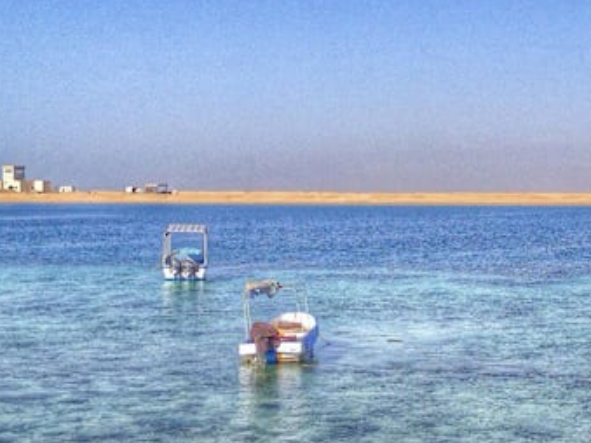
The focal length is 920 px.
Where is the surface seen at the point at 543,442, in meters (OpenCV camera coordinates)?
(5.51, 4.93, 19.98)

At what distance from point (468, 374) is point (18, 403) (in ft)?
42.5

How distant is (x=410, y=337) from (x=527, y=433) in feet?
51.2

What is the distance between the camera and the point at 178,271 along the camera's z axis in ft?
208

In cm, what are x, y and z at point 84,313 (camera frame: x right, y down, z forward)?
(-1018, 453, 4713)

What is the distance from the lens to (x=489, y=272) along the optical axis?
67.3 metres

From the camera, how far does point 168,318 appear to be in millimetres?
44479

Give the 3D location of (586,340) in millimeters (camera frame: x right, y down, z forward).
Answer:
(11280, 4662, 34624)

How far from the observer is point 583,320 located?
4086 centimetres

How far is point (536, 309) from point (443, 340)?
1138 cm

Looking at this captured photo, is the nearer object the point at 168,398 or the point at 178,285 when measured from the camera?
the point at 168,398

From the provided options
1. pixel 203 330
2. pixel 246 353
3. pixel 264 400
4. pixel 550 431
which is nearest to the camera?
pixel 550 431

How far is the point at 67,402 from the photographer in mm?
25843

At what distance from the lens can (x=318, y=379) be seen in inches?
1113

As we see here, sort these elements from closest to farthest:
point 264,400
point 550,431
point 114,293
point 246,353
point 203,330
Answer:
point 550,431 → point 264,400 → point 246,353 → point 203,330 → point 114,293

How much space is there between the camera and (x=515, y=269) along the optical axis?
7029 centimetres

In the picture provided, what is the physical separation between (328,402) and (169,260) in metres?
40.2

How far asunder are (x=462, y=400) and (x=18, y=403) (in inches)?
467

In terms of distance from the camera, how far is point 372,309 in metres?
45.9

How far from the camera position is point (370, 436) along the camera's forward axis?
69.0 feet

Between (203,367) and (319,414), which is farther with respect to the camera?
(203,367)

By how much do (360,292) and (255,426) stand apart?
32.8 meters

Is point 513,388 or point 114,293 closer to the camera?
point 513,388
